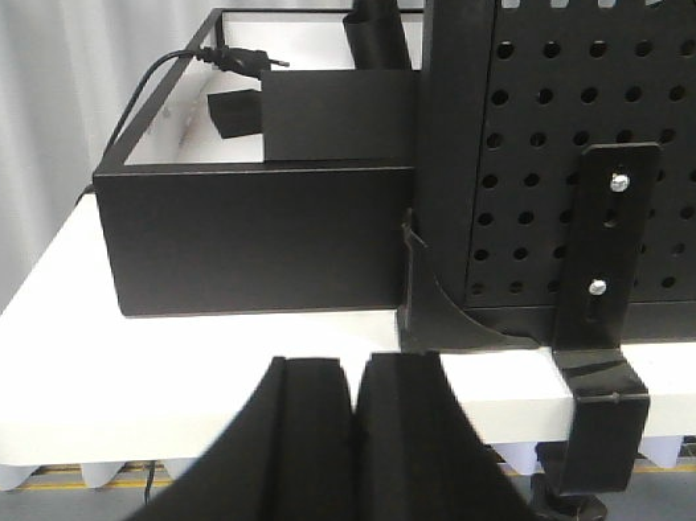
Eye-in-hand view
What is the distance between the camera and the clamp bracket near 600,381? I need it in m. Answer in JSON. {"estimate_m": 0.265}
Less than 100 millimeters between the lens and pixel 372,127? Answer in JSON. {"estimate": false}
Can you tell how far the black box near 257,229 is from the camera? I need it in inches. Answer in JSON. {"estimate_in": 11.2}
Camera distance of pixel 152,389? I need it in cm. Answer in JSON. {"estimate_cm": 26.9}
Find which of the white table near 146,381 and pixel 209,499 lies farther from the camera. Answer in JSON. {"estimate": "white table near 146,381"}
